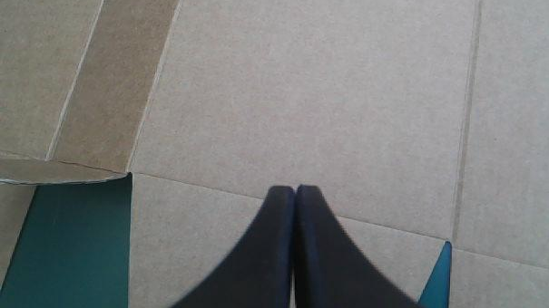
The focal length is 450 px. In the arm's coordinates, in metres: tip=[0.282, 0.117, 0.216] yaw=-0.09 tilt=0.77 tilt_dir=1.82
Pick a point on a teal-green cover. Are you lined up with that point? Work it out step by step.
Teal-green cover: pixel (65, 288)
Where the gripper would land if lowered straight down: (364, 242)
Error right in the image ≈ -0.175 m
Error up in the image ≈ -0.026 m
Image right, in the arm's axes = (cos(yaw), sin(yaw)) = (cos(-0.09), sin(-0.09)) = (0.996, -0.090)
Image up, in the arm's axes = (-sin(yaw), cos(yaw)) = (0.090, 0.996)
Move = error right * image right + error up * image up = -0.175 * (0.996, -0.090) + (-0.026) * (0.090, 0.996) = (-0.177, -0.010) m
Target = tip + move = (0.282, 0.117) + (-0.177, -0.010) = (0.105, 0.107) m
Distance to move = sqrt((-0.177)^2 + (-0.010)^2) = 0.177 m
Lined up (within 0.02 m)? 0.177 >= 0.02, so no
